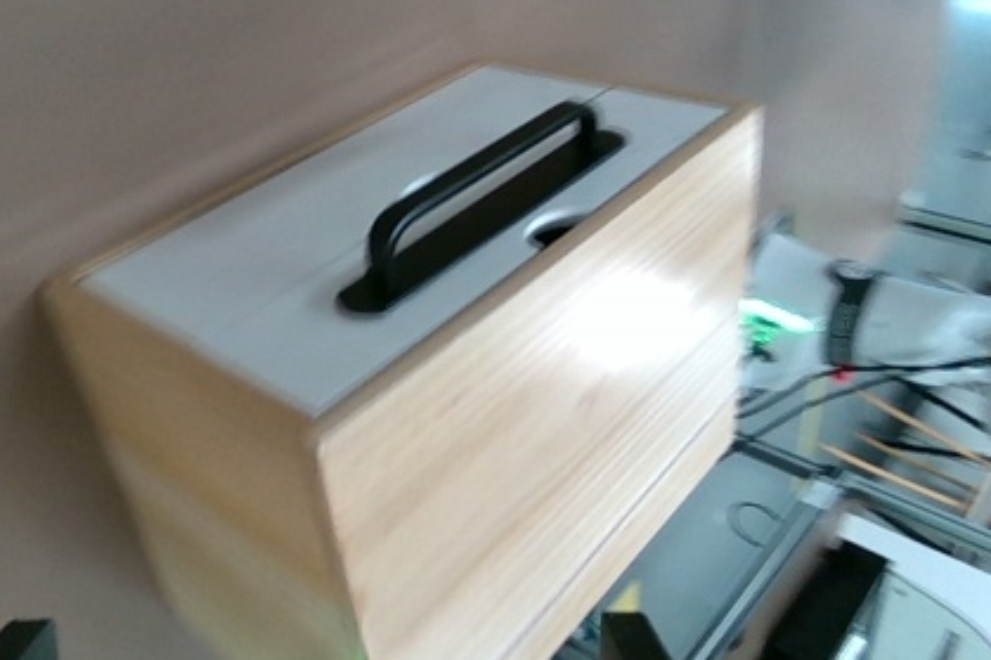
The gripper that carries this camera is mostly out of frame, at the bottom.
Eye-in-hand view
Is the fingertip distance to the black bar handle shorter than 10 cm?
no
